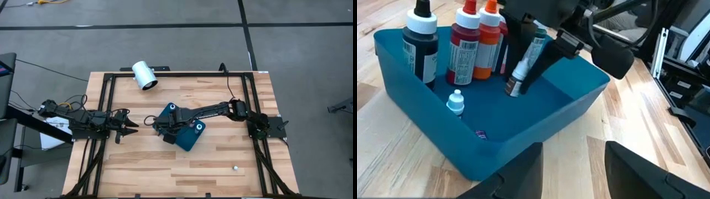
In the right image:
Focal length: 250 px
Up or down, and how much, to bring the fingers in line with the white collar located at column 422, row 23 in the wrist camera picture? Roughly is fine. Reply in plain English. It's 2 in up.
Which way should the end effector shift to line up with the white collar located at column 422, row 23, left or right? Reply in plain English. Should be left.
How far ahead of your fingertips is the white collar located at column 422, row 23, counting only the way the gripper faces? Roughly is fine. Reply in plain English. Approx. 6 in.
